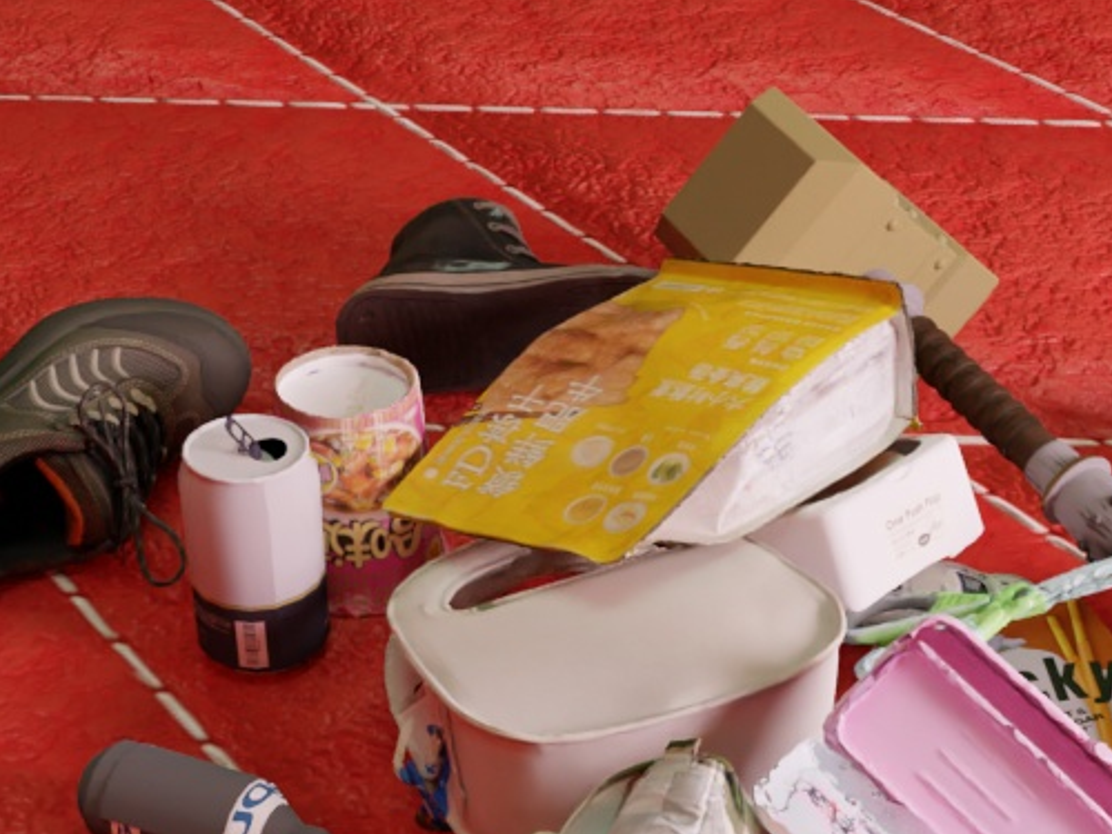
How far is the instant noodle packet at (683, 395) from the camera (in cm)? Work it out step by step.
Opposite edges: (444, 528), (898, 286)
Real size: about 24.7 cm
Apparent size = sqrt((898 - 444)^2 + (528 - 286)^2) = 514 px
Focal length: about 2040 px
Distance from the camera = focal length * real size / apparent size = 2040 * 24.7 / 514 = 98.0 cm
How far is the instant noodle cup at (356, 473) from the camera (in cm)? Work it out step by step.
Opposite edges: (314, 349), (381, 613)
Real size: about 13.7 cm
Apparent size = sqrt((381 - 314)^2 + (613 - 349)^2) = 272 px
Distance from the camera = focal length * real size / apparent size = 2040 * 13.7 / 272 = 102.8 cm
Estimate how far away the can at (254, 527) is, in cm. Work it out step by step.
Opposite edges: (242, 414), (263, 671)
Real size: about 12.1 cm
Apparent size = sqrt((263 - 242)^2 + (671 - 414)^2) = 258 px
Distance from the camera = focal length * real size / apparent size = 2040 * 12.1 / 258 = 95.7 cm
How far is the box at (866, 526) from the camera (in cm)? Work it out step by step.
Opposite edges: (776, 554), (957, 441)
Real size: about 10.5 cm
Apparent size = sqrt((957 - 776)^2 + (554 - 441)^2) = 213 px
Distance from the camera = focal length * real size / apparent size = 2040 * 10.5 / 213 = 100.6 cm
